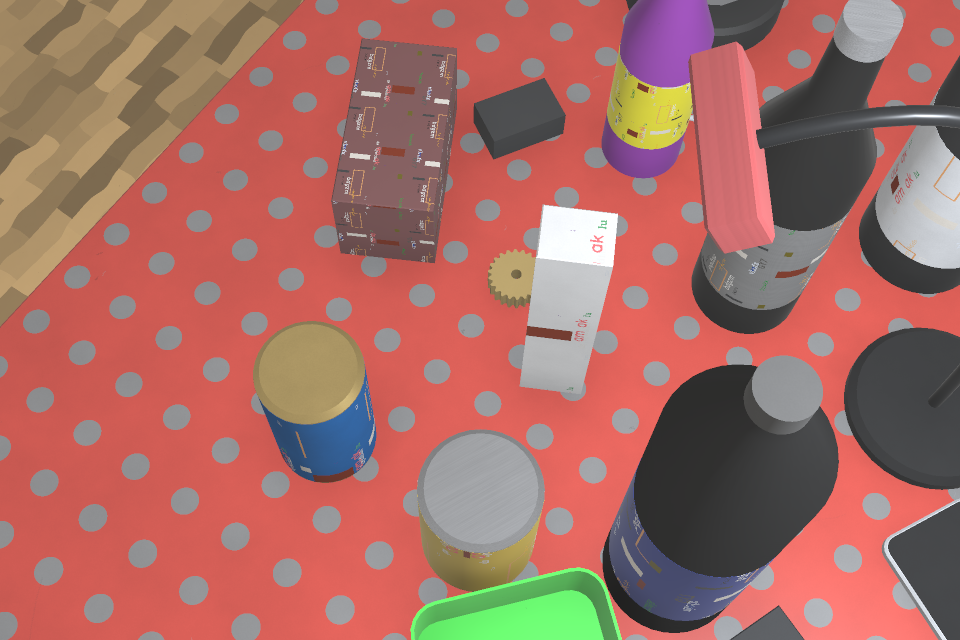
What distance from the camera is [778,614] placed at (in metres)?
0.749

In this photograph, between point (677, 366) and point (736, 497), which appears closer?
point (736, 497)

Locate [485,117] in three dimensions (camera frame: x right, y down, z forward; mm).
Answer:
(4, -151, 907)

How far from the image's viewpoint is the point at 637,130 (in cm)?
86.2

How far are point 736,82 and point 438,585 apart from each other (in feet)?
1.307

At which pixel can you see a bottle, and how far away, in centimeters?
(804,179), 68.7 centimeters

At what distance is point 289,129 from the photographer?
92.9cm

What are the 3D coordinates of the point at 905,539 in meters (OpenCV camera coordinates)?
(0.278, 0.144, 0.794)

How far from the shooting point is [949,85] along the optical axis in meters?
0.735

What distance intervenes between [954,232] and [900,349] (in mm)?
91

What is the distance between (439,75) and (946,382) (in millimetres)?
402

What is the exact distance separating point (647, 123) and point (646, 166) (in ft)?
0.182

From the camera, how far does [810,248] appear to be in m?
0.750

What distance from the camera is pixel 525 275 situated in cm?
86.4

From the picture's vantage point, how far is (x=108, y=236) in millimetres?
887

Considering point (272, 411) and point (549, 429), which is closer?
point (272, 411)

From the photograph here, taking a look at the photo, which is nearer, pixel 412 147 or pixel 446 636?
pixel 446 636

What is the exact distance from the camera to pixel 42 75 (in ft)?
5.864
